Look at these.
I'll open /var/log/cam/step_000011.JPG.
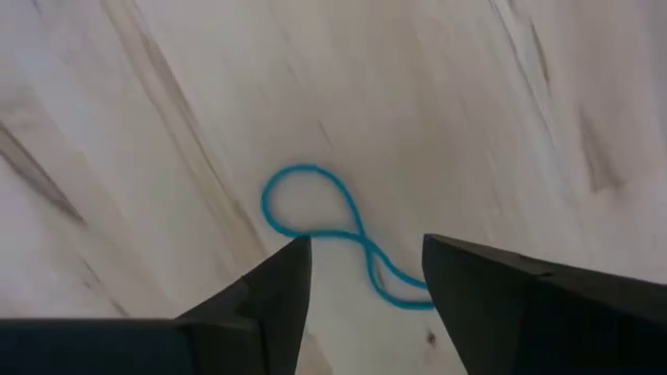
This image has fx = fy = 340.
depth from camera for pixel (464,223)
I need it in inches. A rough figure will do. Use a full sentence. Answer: Seen from the camera, pixel (464,223) lies at a depth of 6 inches.
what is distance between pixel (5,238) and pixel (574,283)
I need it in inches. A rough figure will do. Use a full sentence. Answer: The vector from pixel (5,238) to pixel (574,283) has a length of 7 inches.
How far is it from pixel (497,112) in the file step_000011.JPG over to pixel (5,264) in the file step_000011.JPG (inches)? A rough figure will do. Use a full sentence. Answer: Measured point to point, pixel (497,112) in the file step_000011.JPG and pixel (5,264) in the file step_000011.JPG are 8 inches apart.
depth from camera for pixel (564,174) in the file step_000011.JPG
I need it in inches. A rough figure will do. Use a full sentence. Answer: The distance between the camera and pixel (564,174) in the file step_000011.JPG comes out to 6 inches.
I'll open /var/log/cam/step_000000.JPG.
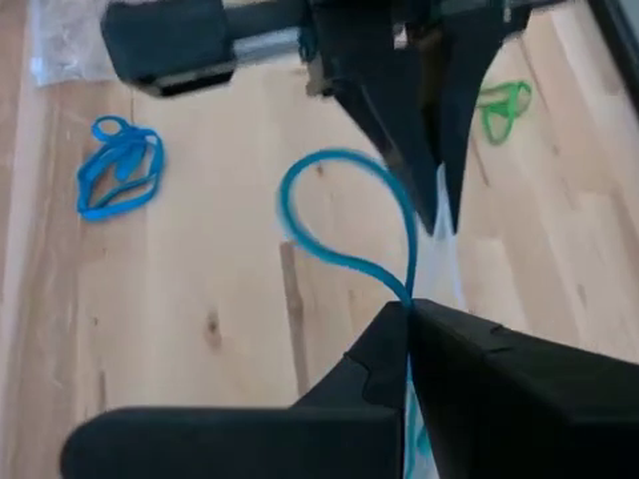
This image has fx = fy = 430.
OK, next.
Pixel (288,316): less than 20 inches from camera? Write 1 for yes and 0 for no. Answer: 1
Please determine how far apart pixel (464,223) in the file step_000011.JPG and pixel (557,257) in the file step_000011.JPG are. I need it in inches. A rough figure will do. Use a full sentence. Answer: The distance separating pixel (464,223) in the file step_000011.JPG and pixel (557,257) in the file step_000011.JPG is roughly 2 inches.
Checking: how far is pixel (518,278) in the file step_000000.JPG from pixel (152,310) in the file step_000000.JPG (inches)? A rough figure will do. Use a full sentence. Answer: Between pixel (518,278) in the file step_000000.JPG and pixel (152,310) in the file step_000000.JPG, the distance is 11 inches.
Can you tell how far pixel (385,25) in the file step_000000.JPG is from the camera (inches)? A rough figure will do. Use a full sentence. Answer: Looking through the camera, pixel (385,25) in the file step_000000.JPG is about 5 inches away.
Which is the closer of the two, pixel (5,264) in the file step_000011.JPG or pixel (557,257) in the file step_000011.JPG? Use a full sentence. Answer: Pixel (5,264) in the file step_000011.JPG and pixel (557,257) in the file step_000011.JPG differ in depth, and the closer of them is pixel (5,264) in the file step_000011.JPG.
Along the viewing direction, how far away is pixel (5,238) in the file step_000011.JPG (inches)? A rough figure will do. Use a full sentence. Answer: From where the picture was taken, pixel (5,238) in the file step_000011.JPG is about 5 inches away.
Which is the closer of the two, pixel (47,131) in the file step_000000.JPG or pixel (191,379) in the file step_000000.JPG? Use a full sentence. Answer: Measured from the camera, the closer of pixel (47,131) in the file step_000000.JPG and pixel (191,379) in the file step_000000.JPG is pixel (191,379) in the file step_000000.JPG.
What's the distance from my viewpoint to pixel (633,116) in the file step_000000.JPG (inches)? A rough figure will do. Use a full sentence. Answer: Measured from the camera, pixel (633,116) in the file step_000000.JPG is 16 inches away.
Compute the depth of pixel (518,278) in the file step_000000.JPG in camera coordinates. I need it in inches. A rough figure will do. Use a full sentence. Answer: The distance between the lens and pixel (518,278) in the file step_000000.JPG is 13 inches.
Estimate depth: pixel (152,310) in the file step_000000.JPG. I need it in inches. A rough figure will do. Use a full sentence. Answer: The distance between the camera and pixel (152,310) in the file step_000000.JPG comes out to 12 inches.
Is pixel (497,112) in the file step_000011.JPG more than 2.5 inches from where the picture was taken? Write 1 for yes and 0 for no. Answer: 1
